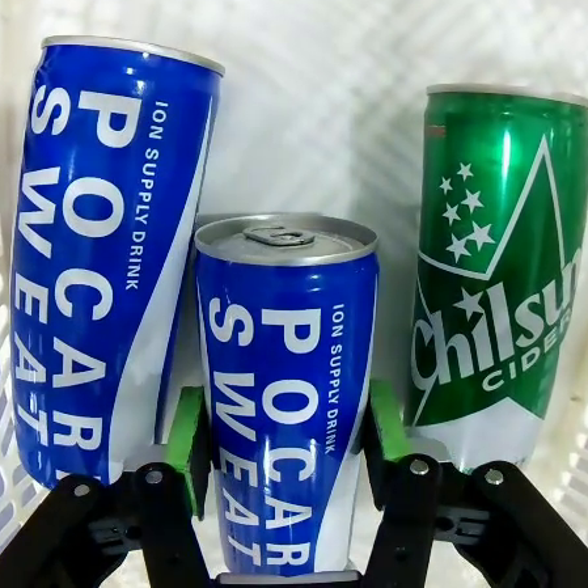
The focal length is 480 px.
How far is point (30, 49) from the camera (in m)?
0.129
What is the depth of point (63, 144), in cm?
9.7
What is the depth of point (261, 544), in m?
0.130
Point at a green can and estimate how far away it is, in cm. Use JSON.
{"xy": [495, 259], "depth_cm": 11.6}
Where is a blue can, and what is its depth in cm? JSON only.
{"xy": [287, 377], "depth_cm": 11.3}
